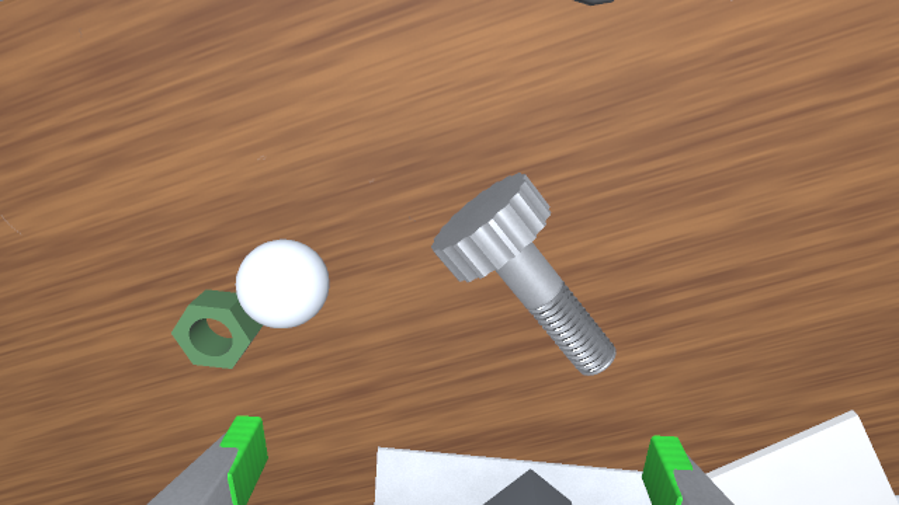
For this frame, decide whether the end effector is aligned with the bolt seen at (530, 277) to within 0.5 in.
No.
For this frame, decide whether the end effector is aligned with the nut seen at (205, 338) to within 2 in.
No.
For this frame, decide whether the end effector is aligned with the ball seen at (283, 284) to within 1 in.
No.
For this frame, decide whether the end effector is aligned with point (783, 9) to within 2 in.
No.
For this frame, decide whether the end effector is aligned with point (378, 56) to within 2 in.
No.
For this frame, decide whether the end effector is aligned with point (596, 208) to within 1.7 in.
No.
